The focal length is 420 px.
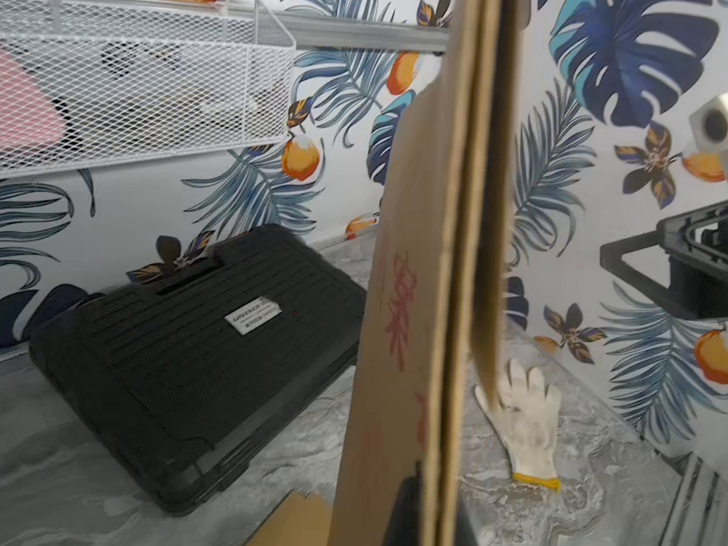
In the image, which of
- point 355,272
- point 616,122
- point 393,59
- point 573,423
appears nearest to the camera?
point 616,122

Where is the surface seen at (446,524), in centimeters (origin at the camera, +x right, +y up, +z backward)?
(1.4, -3.9, -7.0)

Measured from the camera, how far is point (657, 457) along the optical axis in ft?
2.10

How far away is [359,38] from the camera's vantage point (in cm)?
63.0

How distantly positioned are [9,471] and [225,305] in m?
0.26

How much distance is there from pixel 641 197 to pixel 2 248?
0.85m

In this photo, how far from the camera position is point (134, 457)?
0.47 metres

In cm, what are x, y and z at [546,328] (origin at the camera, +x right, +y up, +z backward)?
(38.5, -10.8, -83.1)

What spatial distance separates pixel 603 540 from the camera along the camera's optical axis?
21.20 inches

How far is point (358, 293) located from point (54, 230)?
0.38 metres

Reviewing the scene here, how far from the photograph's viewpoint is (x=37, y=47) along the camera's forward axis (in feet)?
1.10

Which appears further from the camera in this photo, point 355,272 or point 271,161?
point 355,272

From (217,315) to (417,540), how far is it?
1.862ft

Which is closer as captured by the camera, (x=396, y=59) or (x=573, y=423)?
(x=573, y=423)

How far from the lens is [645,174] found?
60.2 centimetres

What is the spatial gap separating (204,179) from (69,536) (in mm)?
416

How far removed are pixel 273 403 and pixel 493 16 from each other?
0.52 metres

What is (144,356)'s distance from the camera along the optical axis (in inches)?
21.31

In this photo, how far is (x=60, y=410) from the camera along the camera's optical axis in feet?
1.84

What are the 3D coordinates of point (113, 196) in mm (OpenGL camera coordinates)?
(-305, 91, -583)

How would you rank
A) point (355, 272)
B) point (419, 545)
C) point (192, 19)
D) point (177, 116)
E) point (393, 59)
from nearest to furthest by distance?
point (419, 545) → point (177, 116) → point (192, 19) → point (393, 59) → point (355, 272)

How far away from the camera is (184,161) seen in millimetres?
613

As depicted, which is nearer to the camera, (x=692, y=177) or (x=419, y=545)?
(x=419, y=545)
